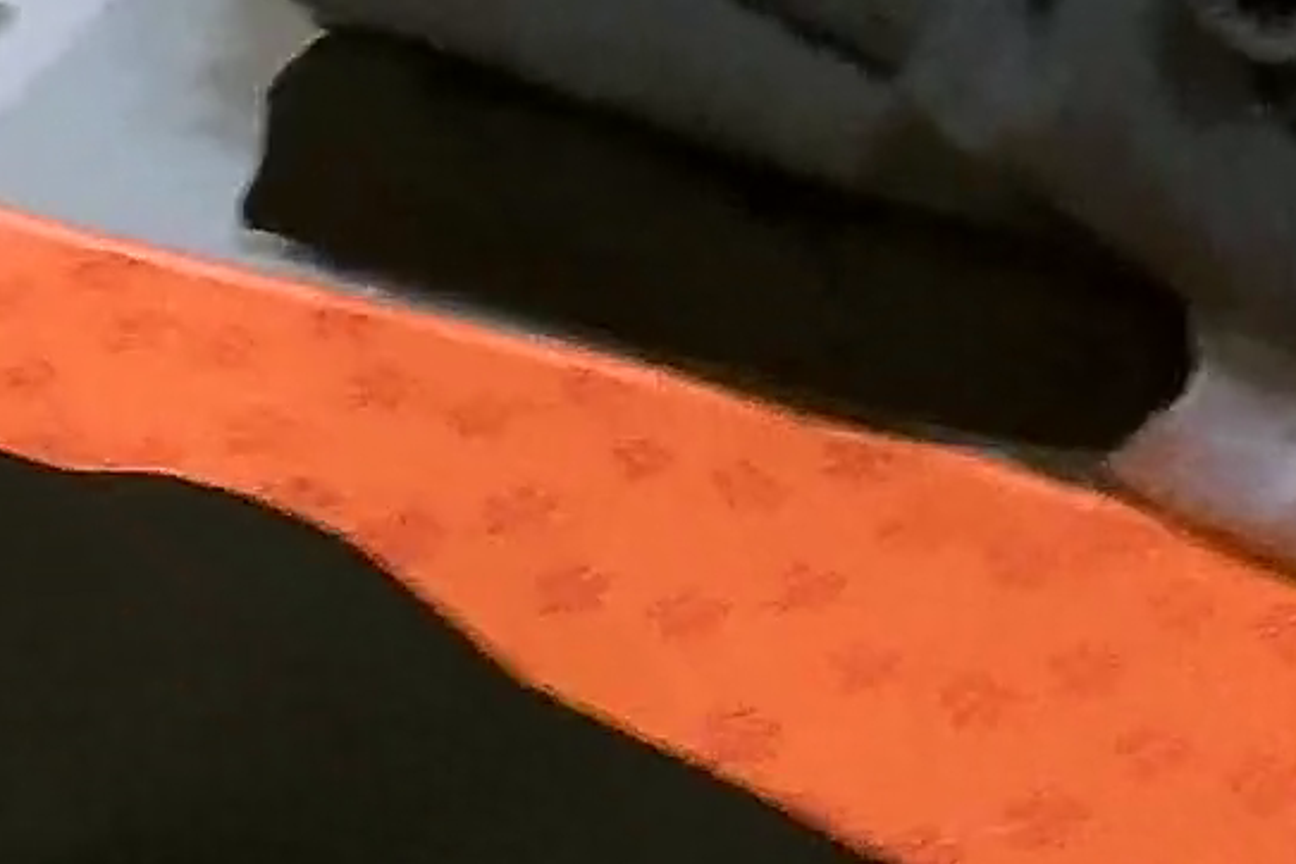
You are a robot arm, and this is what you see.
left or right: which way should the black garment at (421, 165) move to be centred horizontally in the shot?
right
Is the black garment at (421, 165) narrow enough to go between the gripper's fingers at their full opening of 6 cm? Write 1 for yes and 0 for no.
1
